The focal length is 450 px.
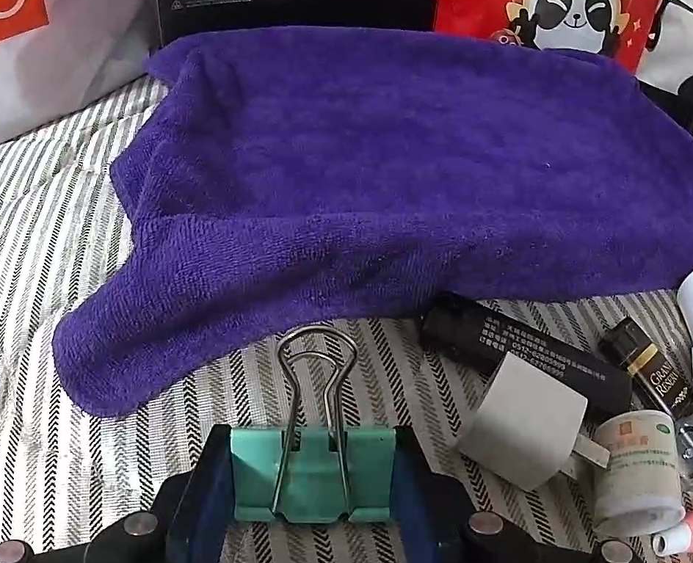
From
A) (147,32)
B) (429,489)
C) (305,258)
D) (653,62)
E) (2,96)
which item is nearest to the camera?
(429,489)

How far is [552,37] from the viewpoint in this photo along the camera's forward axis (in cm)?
31.3

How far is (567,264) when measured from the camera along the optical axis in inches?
5.93

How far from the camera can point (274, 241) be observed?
12.4cm

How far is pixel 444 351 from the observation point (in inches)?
5.82

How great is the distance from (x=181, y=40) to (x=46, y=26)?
0.09 m

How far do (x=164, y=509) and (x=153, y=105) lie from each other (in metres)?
0.26

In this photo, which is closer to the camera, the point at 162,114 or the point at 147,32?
the point at 162,114

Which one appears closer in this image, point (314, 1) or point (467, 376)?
point (467, 376)

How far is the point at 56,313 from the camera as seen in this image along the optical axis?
0.15 meters

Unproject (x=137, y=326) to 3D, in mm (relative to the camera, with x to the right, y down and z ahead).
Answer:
(-57, 12, 113)

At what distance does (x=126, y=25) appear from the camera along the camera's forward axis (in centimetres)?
25.2

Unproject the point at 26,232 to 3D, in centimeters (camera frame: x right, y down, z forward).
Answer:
(-15.1, -2.7, 17.5)

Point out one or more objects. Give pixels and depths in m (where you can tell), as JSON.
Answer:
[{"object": "mint-green binder clip", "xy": [259, 473], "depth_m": 0.104}, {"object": "purple towel", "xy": [393, 180], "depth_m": 0.202}, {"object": "black stick", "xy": [524, 353]}, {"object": "small jar", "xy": [633, 473], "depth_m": 0.098}, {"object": "grey adapter", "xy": [528, 427], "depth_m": 0.104}]

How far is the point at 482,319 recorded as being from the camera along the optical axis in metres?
0.14

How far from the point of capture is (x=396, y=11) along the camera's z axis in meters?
0.30

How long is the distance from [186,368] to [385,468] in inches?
2.66

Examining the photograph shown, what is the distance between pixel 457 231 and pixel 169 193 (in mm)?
93
